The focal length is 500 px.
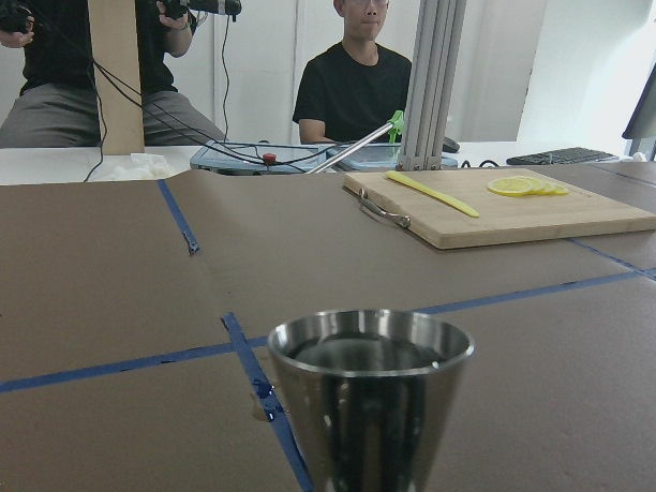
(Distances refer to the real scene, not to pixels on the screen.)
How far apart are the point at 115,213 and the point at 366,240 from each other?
26.6cm

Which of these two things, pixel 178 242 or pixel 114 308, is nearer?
pixel 114 308

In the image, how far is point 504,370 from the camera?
320 mm

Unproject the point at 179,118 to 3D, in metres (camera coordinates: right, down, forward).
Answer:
(-0.434, -0.373, 1.460)

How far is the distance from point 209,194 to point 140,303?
0.273m

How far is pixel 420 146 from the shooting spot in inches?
30.28

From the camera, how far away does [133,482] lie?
21.9 cm

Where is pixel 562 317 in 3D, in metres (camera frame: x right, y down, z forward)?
(0.184, 0.056, 0.391)

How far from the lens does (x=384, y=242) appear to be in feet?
1.671

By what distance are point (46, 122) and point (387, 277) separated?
1.186 m

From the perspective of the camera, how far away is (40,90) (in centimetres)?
136.7

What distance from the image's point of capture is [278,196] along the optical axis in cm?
62.5

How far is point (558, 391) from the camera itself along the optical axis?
30.3 cm

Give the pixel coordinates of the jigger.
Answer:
(369, 402)

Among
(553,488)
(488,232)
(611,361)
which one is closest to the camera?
(553,488)

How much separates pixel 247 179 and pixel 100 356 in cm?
41.4

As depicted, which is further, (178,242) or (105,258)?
(178,242)

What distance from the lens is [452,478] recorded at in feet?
0.773
